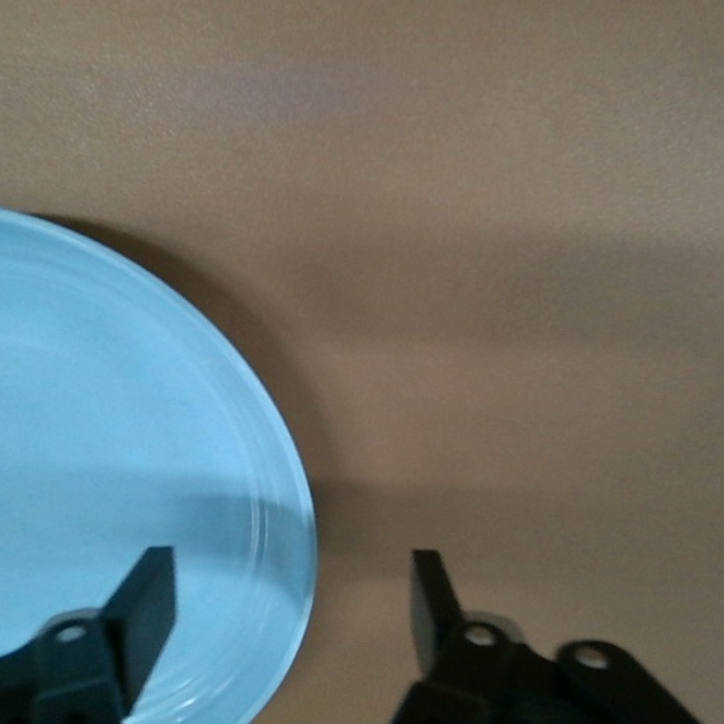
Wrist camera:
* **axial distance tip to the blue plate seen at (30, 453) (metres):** 0.023
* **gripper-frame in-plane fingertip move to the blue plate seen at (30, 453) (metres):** left 0.085 and up 0.029
